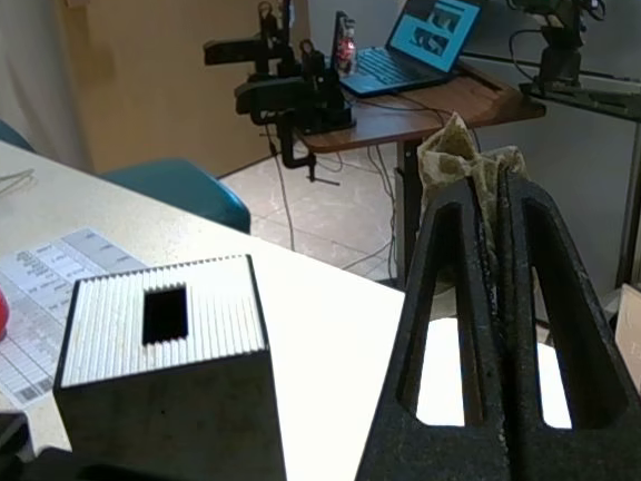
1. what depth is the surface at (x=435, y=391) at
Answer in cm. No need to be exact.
Somewhere near 63 cm.
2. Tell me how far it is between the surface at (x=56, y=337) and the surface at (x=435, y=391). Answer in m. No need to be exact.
Somewhere around 0.41 m.
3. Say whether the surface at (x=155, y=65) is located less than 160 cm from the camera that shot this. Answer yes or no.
No.
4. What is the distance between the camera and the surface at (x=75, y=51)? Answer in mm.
About 2489 mm.
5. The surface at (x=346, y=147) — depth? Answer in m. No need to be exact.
1.36 m.
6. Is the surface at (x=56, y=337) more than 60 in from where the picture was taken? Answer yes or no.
No.
